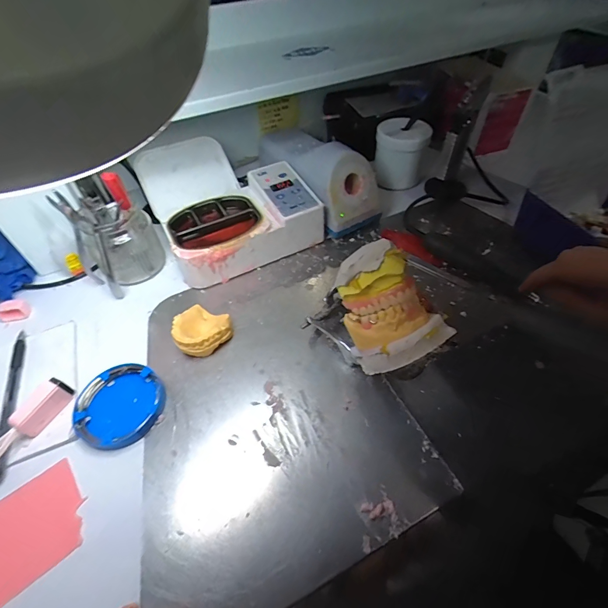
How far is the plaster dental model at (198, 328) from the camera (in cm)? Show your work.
Edges: (170, 331), (233, 331)
Physical size ≈ 6.7 cm
Apparent size = 233 - 170 = 63 px
Focal length ≈ 350 px
Depth = focal length × physical size / apparent size = 350 × 6.7 / 63 = 37.2 cm
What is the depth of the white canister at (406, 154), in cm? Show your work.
Edges: (402, 117), (402, 190)
Physical size ≈ 11.1 cm
Apparent size = 190 - 117 = 73 px
Depth = focal length × physical size / apparent size = 350 × 11.1 / 73 = 53.2 cm
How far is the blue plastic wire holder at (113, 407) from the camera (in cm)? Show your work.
Edges: (74, 406), (164, 406)
Physical size ≈ 8.5 cm
Apparent size = 164 - 74 = 90 px
Depth = focal length × physical size / apparent size = 350 × 8.5 / 90 = 33.1 cm
